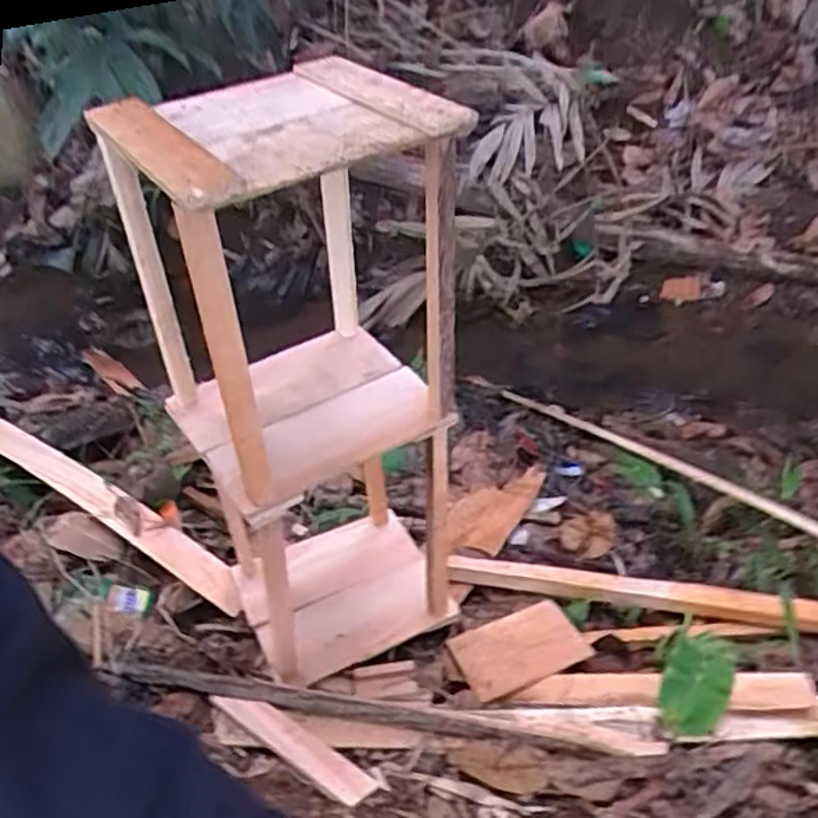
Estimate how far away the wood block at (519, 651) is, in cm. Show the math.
Edges: (463, 677), (575, 627)
Physical size ≈ 15.4 cm
Size in the image = √((575 - 463)² + (677 - 627)²) = 123 px
Focal length ≈ 780 px
Distance from the camera = focal length · physical size / size in the image = 780 · 15.4 / 123 = 97.7 cm
